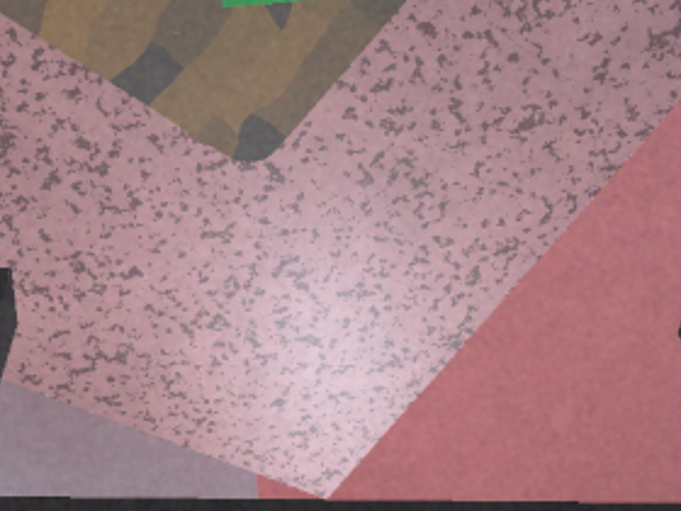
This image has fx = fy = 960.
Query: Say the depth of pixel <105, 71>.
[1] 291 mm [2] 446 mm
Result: 2
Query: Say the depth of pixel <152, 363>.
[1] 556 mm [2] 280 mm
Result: 1
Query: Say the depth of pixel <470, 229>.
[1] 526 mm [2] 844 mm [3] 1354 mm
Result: 1
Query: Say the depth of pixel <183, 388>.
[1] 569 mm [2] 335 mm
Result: 1
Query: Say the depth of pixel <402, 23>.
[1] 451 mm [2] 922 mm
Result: 1
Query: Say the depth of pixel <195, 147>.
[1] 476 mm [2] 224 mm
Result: 1
